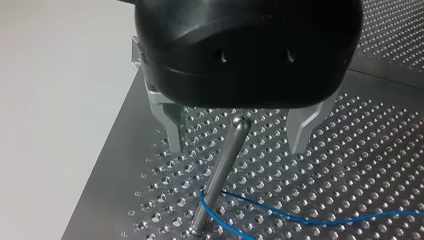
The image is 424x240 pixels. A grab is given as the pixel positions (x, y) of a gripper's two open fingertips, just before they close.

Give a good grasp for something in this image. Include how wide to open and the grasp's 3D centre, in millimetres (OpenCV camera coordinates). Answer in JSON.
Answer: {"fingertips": [[203, 155], [254, 164]], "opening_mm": 33, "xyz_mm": [9, 19, 189]}

